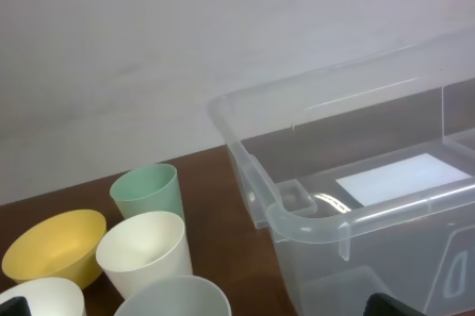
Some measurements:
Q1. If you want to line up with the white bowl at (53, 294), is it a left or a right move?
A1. For the white bowl at (53, 294), it's left.

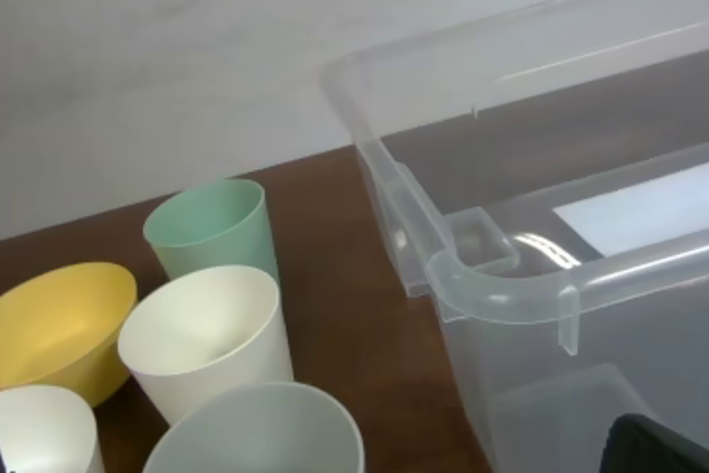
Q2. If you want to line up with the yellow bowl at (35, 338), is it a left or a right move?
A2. For the yellow bowl at (35, 338), it's left.

